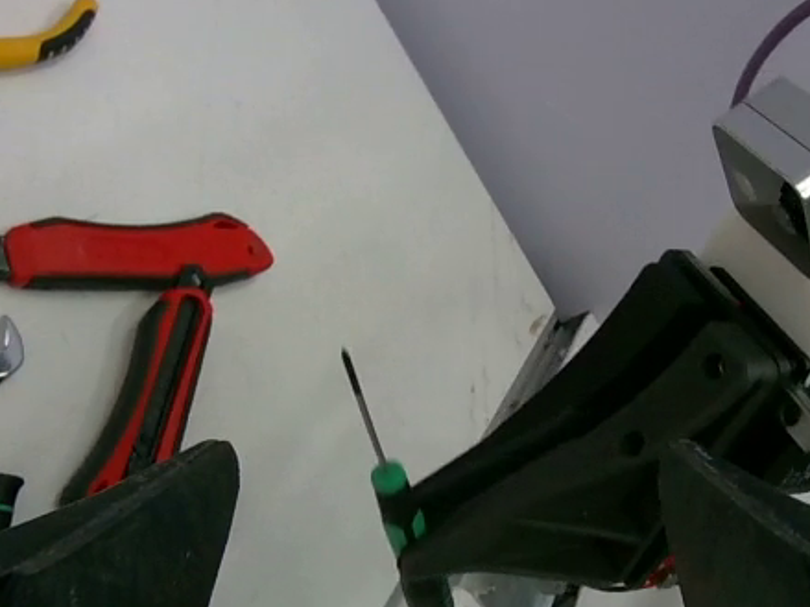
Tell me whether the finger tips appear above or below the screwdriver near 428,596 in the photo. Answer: Above
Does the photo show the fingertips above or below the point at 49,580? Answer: Above
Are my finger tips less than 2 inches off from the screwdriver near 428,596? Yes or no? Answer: No
